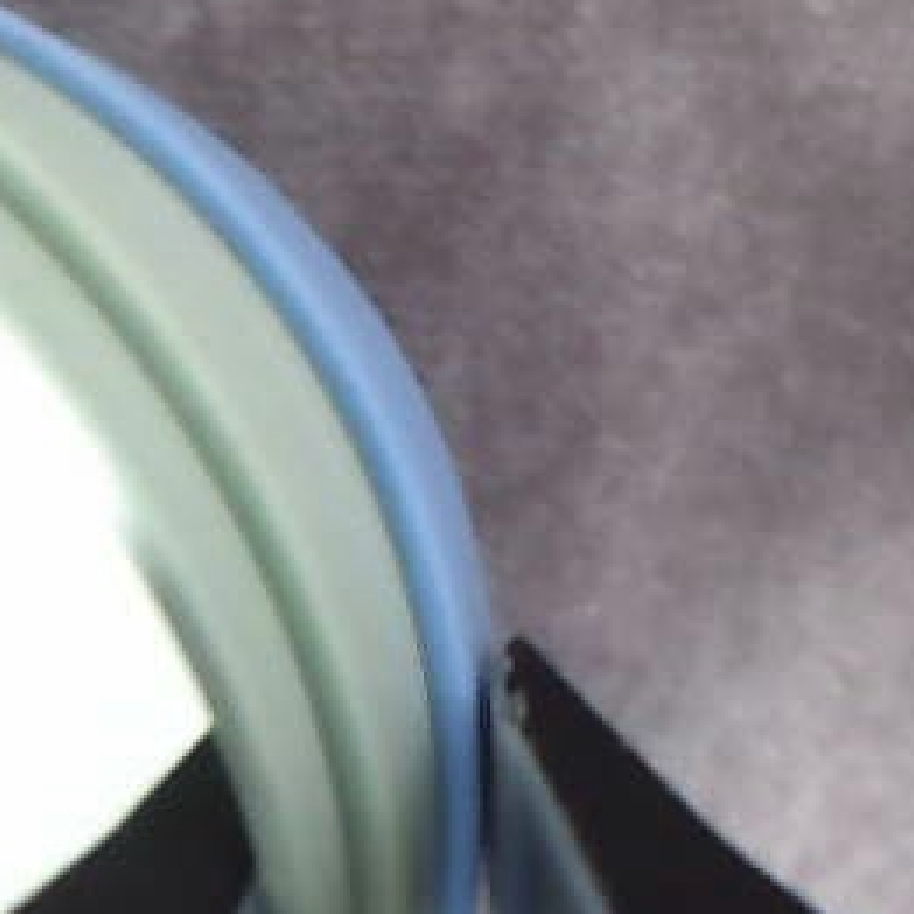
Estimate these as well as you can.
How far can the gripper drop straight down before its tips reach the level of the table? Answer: The tips are 44 mm up.
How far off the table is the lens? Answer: The camera is at 167 mm.
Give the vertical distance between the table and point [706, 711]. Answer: It's 0 mm up.
